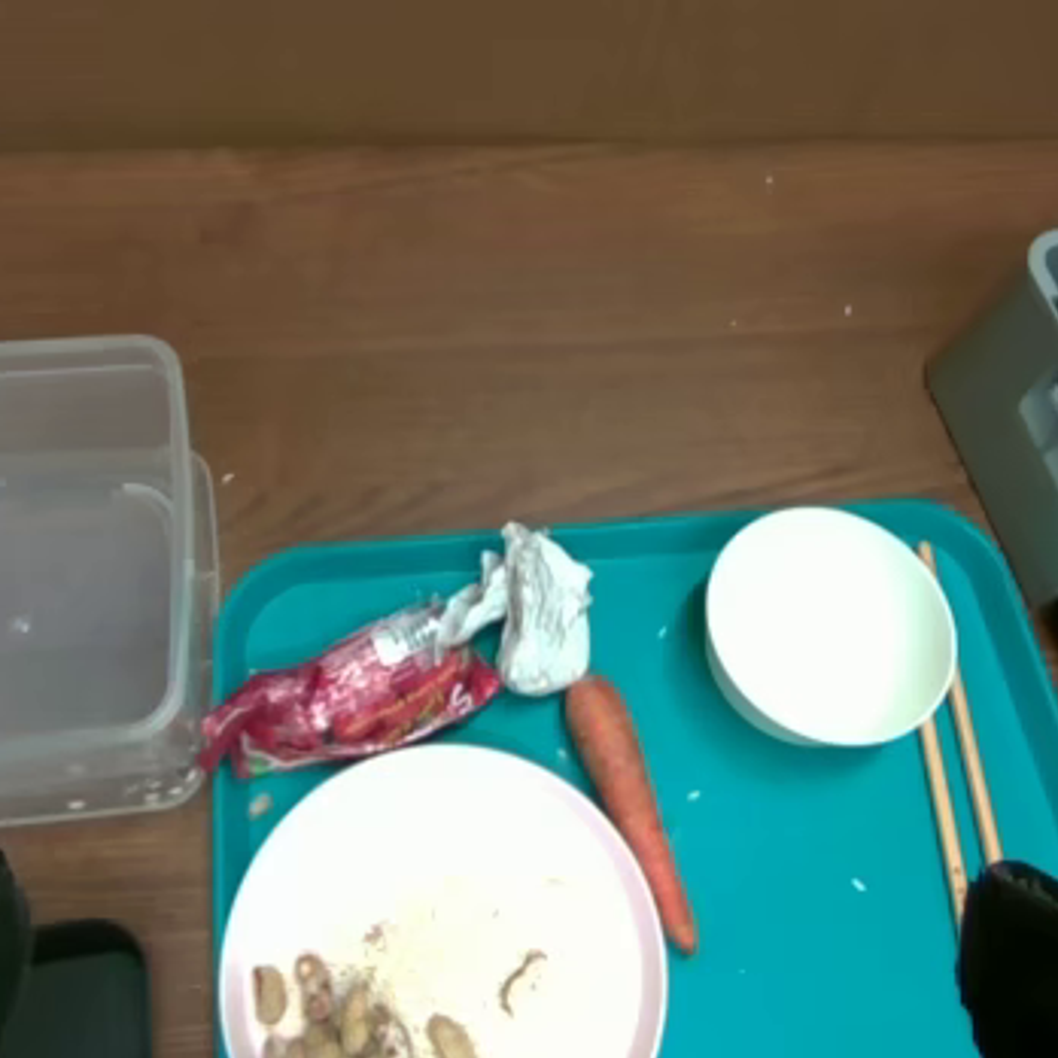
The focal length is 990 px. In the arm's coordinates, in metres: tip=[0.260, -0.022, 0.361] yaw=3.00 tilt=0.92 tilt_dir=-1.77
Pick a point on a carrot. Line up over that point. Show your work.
Carrot: pixel (597, 712)
Going straight down, the gripper lands at: (416, 1008)
Gap right in the picture ≈ 0.077 m
Gap up in the picture ≈ 0.126 m
Picture right, in the arm's axes = (cos(yaw), sin(yaw)) = (cos(3.00), sin(3.00)) = (-0.990, 0.141)
Picture up, in the arm's axes = (-sin(yaw), cos(yaw)) = (-0.141, -0.990)
Move = gap right × picture right + gap up × picture up = 0.077 × (-0.990, 0.141) + 0.126 × (-0.141, -0.990) = (-0.094, -0.114) m
Target = tip + move = (0.260, -0.022) + (-0.094, -0.114) = (0.166, -0.136) m
Distance to move = √((-0.094)² + (-0.114)²) = 0.148 m
Lined up already (within 0.02 m)? 0.148 ≥ 0.02, so no
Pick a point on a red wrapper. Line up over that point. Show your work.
Red wrapper: pixel (387, 685)
Going straight down, the gripper lands at: (416, 1008)
Gap right in the picture ≈ -0.021 m
Gap up in the picture ≈ 0.137 m
Picture right, in the arm's axes = (cos(yaw), sin(yaw)) = (cos(3.00), sin(3.00)) = (-0.990, 0.141)
Picture up, in the arm's axes = (-sin(yaw), cos(yaw)) = (-0.141, -0.990)
Move = gap right × picture right + gap up × picture up = -0.021 × (-0.990, 0.141) + 0.137 × (-0.141, -0.990) = (0.001, -0.139) m
Target = tip + move = (0.260, -0.022) + (0.001, -0.139) = (0.261, -0.161) m
Distance to move = √(0.001² + (-0.139)²) = 0.139 m
Lined up already (within 0.02 m)? 0.139 ≥ 0.02, so no
